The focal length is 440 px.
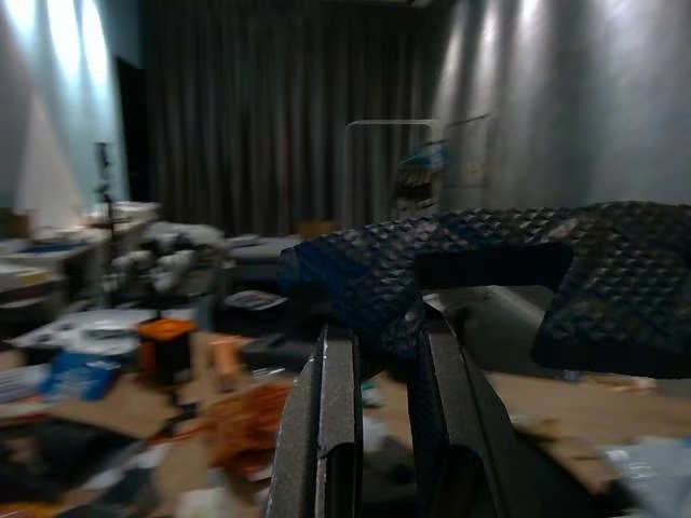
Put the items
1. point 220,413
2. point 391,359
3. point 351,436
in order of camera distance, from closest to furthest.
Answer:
point 351,436, point 391,359, point 220,413

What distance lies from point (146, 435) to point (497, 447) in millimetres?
533

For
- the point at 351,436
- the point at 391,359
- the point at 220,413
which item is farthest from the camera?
the point at 220,413

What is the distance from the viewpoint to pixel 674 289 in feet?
0.330

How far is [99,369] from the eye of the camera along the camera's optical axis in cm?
66.3

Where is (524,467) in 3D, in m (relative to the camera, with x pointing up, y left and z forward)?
(-0.032, -0.027, 0.066)

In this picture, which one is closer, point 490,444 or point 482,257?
point 490,444

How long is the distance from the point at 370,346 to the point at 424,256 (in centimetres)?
2.8

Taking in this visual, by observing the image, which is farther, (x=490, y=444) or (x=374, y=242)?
(x=374, y=242)

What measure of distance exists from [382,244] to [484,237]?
0.086ft

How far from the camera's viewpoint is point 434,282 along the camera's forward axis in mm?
117

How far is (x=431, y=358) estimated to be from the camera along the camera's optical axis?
0.276 ft

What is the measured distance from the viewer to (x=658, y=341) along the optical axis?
100 millimetres

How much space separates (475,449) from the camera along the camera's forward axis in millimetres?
68

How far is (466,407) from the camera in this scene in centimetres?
7.4

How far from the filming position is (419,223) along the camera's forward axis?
11.7 cm

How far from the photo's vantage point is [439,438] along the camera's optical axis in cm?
7.1

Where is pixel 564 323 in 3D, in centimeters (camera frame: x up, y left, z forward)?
(-1.5, -5.0, 10.0)

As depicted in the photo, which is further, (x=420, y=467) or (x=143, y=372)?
(x=143, y=372)

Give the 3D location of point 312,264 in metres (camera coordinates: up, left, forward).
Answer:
(-0.002, 0.009, 0.120)

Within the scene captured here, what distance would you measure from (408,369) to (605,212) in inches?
2.63

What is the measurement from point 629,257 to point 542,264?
0.76 inches

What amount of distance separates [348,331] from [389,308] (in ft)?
0.053
